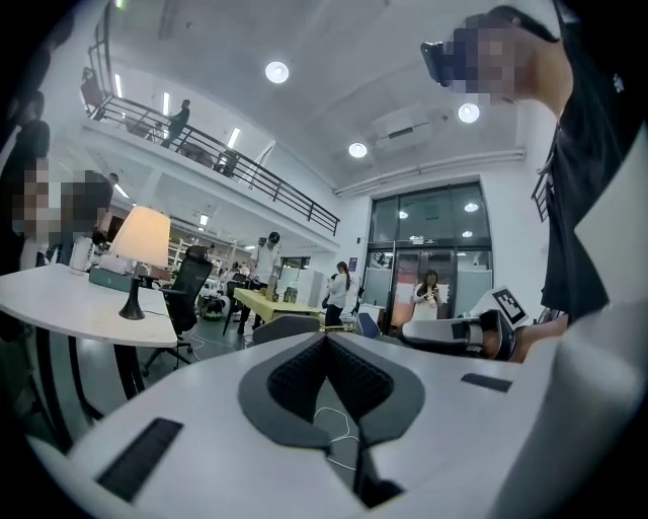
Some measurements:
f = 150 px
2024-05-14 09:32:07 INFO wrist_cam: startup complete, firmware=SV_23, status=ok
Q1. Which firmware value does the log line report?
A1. SV_23

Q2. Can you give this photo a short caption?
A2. People in a bright two-level workspace

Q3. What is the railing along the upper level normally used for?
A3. It keeps people from falling off the edge of the upper floor.

Q4. How far from the camera would you say the black office chair located at (188, 286) is, in metres?
A4. 1.15

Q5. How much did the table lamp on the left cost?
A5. I can't tell the lamp's price from a photo.

Q6. Is the point at (222, 150) further back in the scene than the point at (389, 275)?
A6. No.

